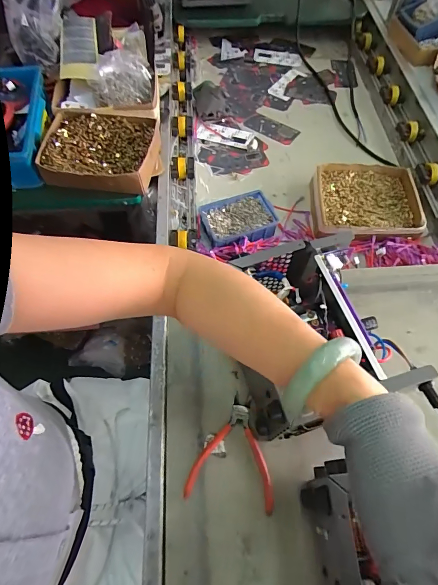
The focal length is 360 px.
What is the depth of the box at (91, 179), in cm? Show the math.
Edge pixels: (36, 154), (160, 165)
Real span across the view: about 25.7 cm
Apparent span = sqrt((160 - 36)^2 + (165 - 154)^2) = 124 px
Depth = focal length * real span / apparent span = 360 * 25.7 / 124 = 74.6 cm
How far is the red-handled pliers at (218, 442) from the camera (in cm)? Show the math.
Edge pixels: (236, 403), (269, 515)
Real span across the view: about 15.6 cm
Apparent span = sqrt((269 - 236)^2 + (515 - 403)^2) = 117 px
Depth = focal length * real span / apparent span = 360 * 15.6 / 117 = 48.0 cm
